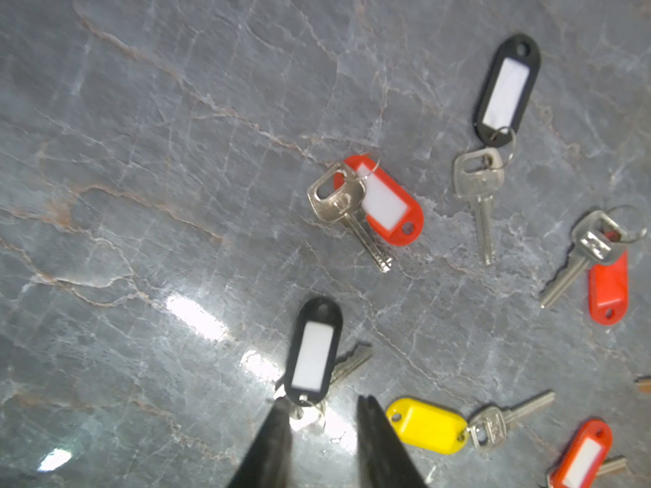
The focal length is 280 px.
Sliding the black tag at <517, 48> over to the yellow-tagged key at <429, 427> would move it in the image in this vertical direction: down.
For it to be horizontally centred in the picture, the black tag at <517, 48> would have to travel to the left.
